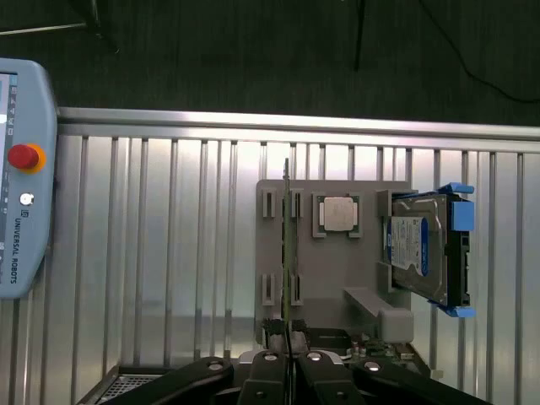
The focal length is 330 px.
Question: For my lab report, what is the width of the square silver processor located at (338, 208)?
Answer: 0.039 metres

